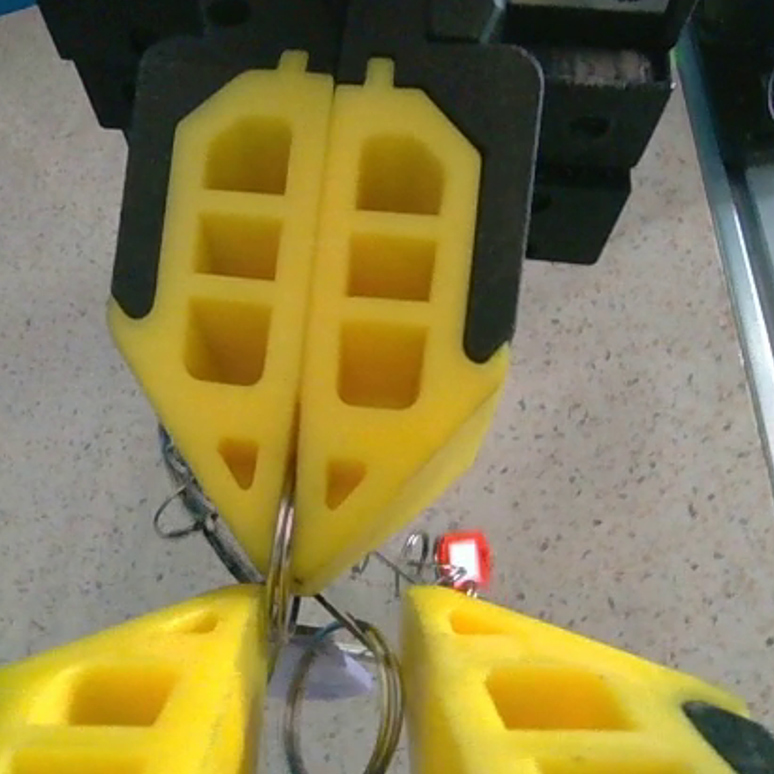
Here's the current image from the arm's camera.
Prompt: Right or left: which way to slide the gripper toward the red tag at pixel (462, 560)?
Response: Right.

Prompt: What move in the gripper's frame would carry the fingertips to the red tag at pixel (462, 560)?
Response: Right: 5.5 centimeters, then down: 15.1 centimeters, then forward: 17.6 centimeters.

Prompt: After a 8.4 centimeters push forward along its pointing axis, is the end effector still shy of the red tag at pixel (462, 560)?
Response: Yep.

